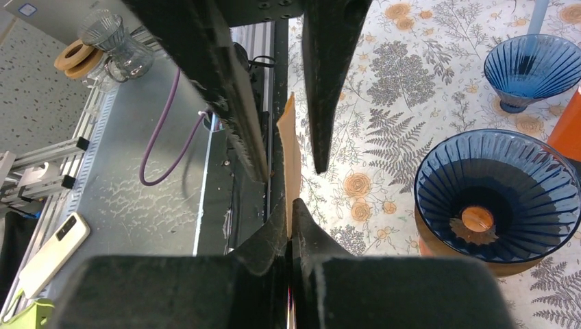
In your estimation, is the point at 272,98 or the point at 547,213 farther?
the point at 272,98

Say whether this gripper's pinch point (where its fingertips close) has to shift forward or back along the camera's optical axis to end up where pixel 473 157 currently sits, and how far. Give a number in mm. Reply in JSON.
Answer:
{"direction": "forward", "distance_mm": 84}

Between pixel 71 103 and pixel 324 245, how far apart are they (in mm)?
2564

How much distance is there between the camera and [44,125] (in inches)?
73.95

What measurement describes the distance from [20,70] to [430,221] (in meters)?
2.494

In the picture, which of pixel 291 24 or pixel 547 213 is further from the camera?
pixel 291 24

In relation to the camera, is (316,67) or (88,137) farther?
(88,137)

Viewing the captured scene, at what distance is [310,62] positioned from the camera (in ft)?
0.357

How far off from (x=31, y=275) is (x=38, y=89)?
1.859m

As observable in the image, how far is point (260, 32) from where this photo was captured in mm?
691

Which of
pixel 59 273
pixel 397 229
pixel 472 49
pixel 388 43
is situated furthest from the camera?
pixel 59 273

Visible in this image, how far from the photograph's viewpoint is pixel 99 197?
2.112ft

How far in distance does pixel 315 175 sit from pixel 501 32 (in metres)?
0.374

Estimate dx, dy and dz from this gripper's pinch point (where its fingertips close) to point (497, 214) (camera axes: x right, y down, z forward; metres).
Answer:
(0.174, 0.021, 0.099)

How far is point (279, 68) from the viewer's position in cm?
61.9

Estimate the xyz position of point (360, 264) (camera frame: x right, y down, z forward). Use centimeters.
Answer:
(0.7, 1.1, 3.3)

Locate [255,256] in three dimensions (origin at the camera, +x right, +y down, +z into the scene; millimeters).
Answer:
(-10, 23, 77)

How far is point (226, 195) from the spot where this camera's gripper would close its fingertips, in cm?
38.8

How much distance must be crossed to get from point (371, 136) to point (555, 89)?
227 mm

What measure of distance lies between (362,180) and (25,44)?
96.45 inches

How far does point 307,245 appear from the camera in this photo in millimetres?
85

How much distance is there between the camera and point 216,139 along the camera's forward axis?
0.586m

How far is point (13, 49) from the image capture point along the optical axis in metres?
1.819

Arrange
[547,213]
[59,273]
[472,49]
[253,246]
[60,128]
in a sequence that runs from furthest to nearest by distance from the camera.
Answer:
[60,128]
[59,273]
[472,49]
[547,213]
[253,246]

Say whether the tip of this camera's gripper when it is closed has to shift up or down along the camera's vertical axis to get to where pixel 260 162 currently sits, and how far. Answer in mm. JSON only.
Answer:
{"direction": "up", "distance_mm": 21}

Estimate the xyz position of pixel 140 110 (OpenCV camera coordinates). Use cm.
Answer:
(-38.2, -14.4, 73.4)

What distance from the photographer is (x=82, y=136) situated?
77.2 centimetres
